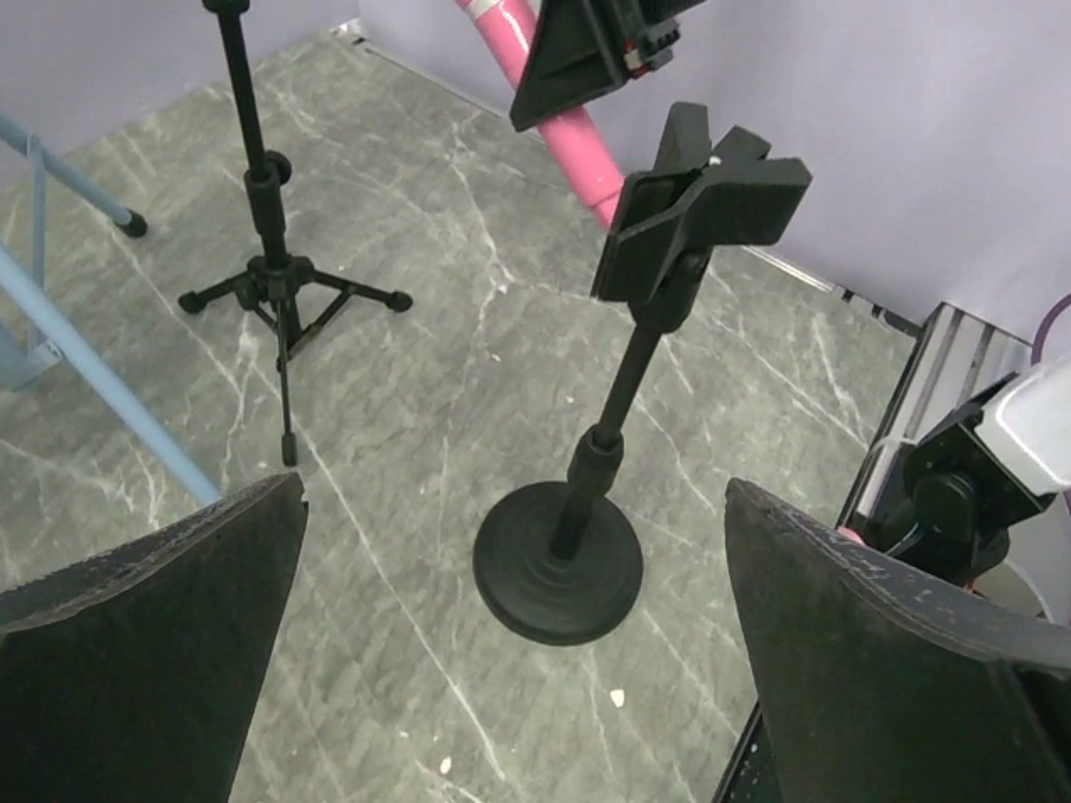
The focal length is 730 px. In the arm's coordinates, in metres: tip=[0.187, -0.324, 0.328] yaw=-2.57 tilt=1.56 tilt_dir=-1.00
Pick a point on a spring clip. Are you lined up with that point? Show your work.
Spring clip: pixel (697, 194)
Spot straight below the gripper: (443, 799)
Offset right in the image ≈ 0.048 m
Offset up in the image ≈ 0.097 m
Image right, in the arm's axes = (cos(yaw), sin(yaw)) = (cos(-2.57), sin(-2.57)) = (-0.841, -0.541)
Image up, in the arm's axes = (-sin(yaw), cos(yaw)) = (0.541, -0.841)
Move = offset right * image right + offset up * image up = 0.048 * (-0.841, -0.541) + 0.097 * (0.541, -0.841) = (0.012, -0.108) m
New position = tip + move = (0.187, -0.324) + (0.012, -0.108) = (0.199, -0.432) m
Distance to move = sqrt(0.012^2 + (-0.108)^2) = 0.109 m
Lined up (within 0.02 m)? 0.109 >= 0.02, so no
